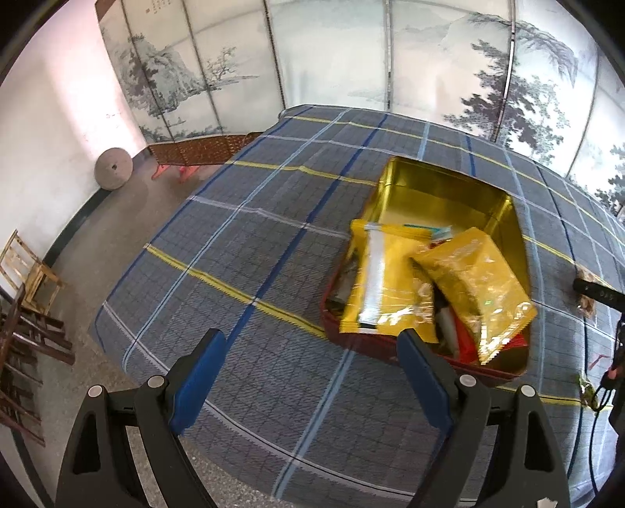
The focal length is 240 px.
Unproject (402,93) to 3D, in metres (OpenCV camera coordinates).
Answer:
(0.386, -0.727, 0.770)

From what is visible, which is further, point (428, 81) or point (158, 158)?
point (158, 158)

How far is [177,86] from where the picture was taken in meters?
1.006

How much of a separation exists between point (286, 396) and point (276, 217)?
0.208 m

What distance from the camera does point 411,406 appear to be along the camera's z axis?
0.158 metres

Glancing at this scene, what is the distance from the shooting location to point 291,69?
0.818 m

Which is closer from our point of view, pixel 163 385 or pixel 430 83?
pixel 163 385

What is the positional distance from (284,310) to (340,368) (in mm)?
74

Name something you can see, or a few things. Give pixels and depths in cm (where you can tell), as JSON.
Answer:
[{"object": "red tin", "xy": [391, 353]}, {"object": "checked cloth", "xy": [250, 249], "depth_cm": 27.1}, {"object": "round stone disc", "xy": [113, 168]}, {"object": "folding screen", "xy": [333, 54]}]

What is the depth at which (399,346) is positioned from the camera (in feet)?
0.328

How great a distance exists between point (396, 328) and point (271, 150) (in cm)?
39.0

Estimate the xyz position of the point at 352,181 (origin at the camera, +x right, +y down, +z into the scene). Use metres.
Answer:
(0.059, -0.121, 0.328)

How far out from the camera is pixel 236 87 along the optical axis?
3.166 ft

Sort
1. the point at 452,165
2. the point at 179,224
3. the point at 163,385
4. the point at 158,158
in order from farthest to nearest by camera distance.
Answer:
1. the point at 158,158
2. the point at 452,165
3. the point at 179,224
4. the point at 163,385

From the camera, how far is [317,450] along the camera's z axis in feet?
0.471

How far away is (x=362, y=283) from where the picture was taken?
16.3 cm

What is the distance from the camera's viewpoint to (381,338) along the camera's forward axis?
15.1cm

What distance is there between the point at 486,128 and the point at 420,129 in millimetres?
603
